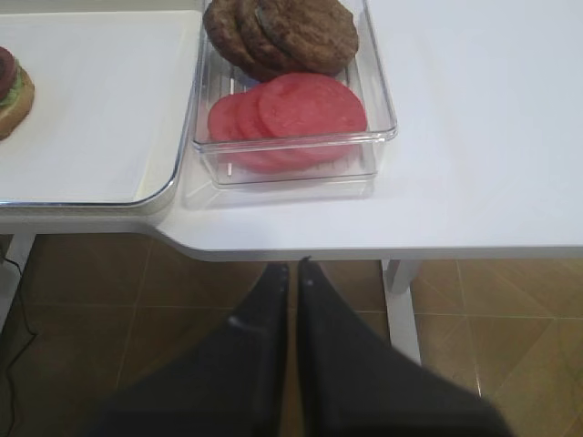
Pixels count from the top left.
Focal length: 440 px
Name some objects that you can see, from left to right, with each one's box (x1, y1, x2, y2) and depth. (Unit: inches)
1. white tray: [0, 0, 200, 207]; 14.2 in
2. sandwich: [0, 46, 35, 140]; 14.0 in
3. red tomato slice: [0, 46, 17, 100]; 13.8 in
4. clear plastic container: [193, 0, 397, 188]; 14.9 in
5. brown burger patty: [203, 0, 279, 81]; 13.4 in
6. red tomato slice: [208, 94, 245, 141]; 12.7 in
7. brown burger patty: [237, 0, 306, 74]; 13.4 in
8. red tomato slice: [237, 84, 272, 139]; 12.7 in
9. brown burger patty: [258, 0, 359, 74]; 14.1 in
10. red tomato slice: [259, 73, 367, 137]; 13.0 in

